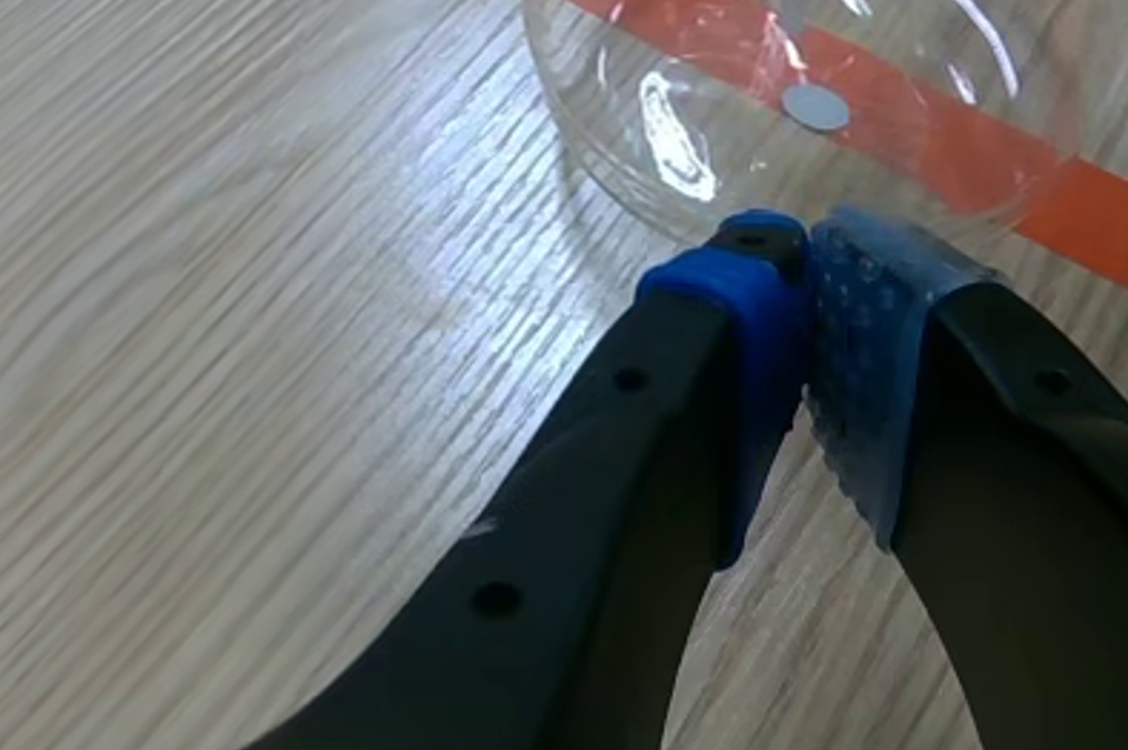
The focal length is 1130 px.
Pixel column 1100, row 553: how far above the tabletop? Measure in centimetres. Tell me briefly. It's 7.0 cm up.
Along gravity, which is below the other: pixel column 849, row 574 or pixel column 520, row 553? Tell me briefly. Pixel column 849, row 574 is lower.
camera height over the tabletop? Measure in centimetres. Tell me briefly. The camera is at 15.9 cm.
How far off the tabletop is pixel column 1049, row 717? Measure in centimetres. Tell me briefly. Its height is 5.3 cm.
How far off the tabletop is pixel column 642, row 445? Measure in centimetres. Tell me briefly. It's 6.7 cm up.
